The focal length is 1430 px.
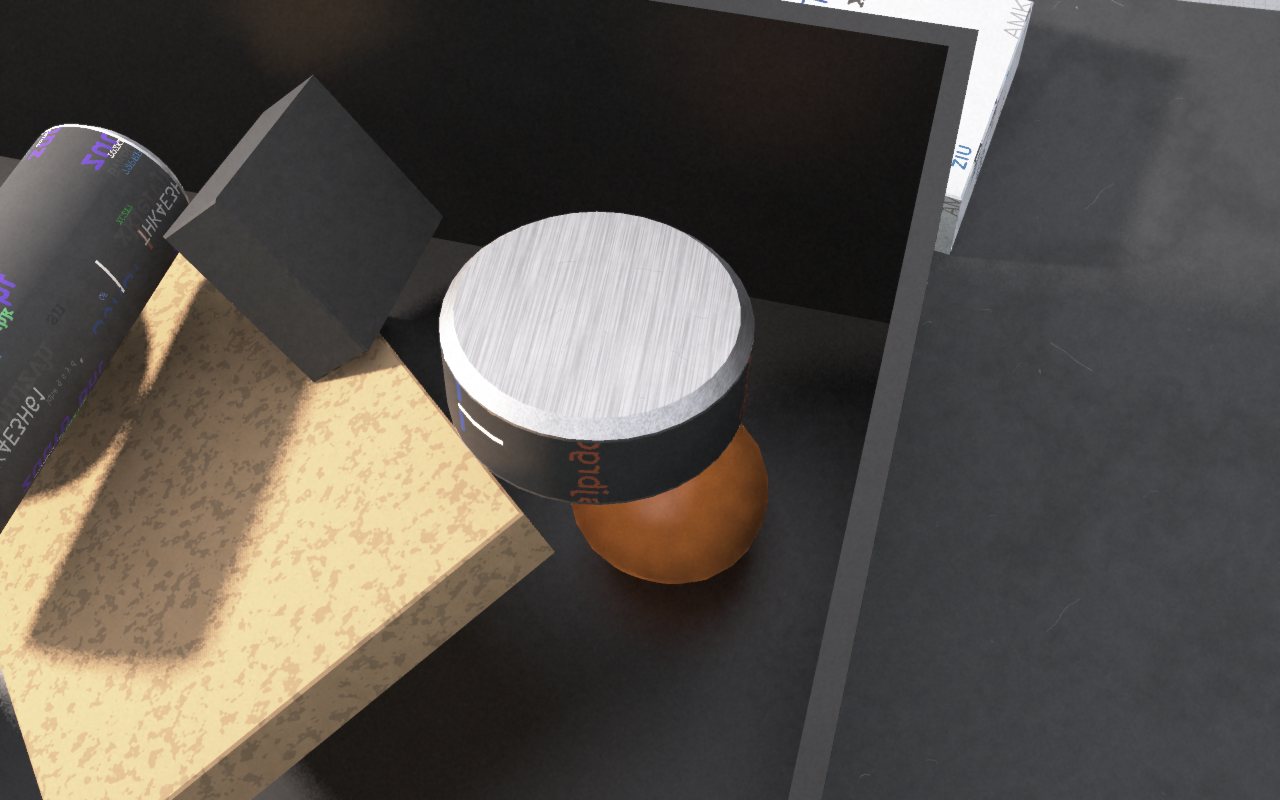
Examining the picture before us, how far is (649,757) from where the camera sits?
490mm

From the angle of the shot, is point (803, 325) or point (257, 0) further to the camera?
point (803, 325)

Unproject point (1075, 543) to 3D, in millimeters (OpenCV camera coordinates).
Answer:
(156, 51, 512)

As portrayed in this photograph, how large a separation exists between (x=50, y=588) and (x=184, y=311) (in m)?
0.106

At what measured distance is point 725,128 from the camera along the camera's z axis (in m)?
0.464

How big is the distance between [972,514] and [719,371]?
188mm

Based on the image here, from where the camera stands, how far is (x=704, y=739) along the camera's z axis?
1.610 ft

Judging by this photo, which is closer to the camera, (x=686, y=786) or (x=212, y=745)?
(x=212, y=745)

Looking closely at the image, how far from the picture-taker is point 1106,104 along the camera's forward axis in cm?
59.0

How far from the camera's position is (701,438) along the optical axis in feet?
1.226

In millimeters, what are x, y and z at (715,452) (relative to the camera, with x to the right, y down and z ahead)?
(20, 14, 386)

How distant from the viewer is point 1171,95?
1.934 feet

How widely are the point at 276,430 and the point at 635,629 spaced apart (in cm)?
15.3

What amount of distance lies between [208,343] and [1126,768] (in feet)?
1.099

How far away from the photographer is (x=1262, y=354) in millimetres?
538

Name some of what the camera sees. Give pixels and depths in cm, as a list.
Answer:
- box (308, 230): 41.9 cm

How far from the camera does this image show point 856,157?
460 mm
